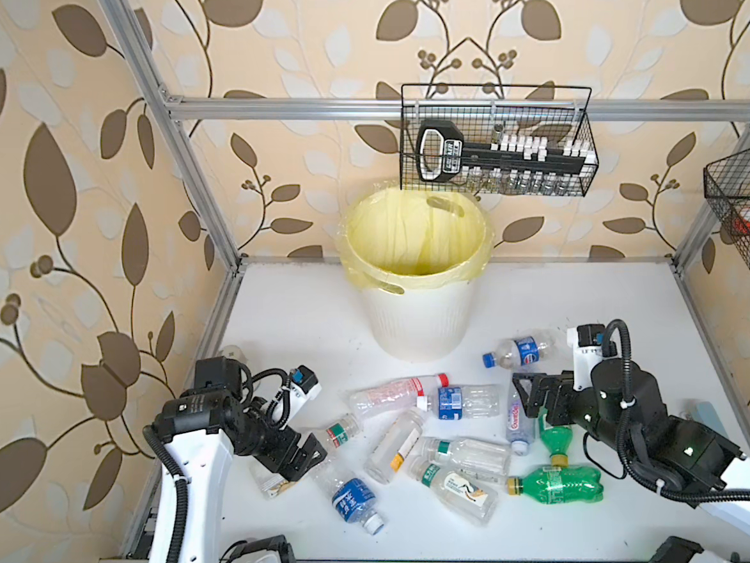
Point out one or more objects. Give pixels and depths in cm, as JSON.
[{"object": "clear bottle green neck band", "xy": [483, 461], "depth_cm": 87.7}, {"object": "black white tool in basket", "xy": [444, 155], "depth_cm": 85.4}, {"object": "white ribbed trash bin", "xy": [429, 322], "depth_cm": 92.4}, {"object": "clear bottle blue cap", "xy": [531, 349], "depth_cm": 99.2}]
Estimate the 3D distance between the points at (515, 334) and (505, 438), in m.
0.259
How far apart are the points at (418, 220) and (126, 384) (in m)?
0.637
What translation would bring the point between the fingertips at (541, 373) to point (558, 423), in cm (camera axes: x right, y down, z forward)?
0.1, 5.6, -9.5
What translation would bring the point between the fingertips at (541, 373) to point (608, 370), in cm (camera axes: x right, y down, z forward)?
3.6, -2.9, -18.6
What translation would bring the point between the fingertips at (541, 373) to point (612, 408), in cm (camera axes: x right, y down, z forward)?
3.1, 1.1, -21.0
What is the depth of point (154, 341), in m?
0.935
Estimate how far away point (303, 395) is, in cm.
70.0
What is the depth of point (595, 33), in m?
0.840
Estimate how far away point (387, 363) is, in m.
1.049
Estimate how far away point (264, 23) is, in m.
0.830
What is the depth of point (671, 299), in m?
1.152
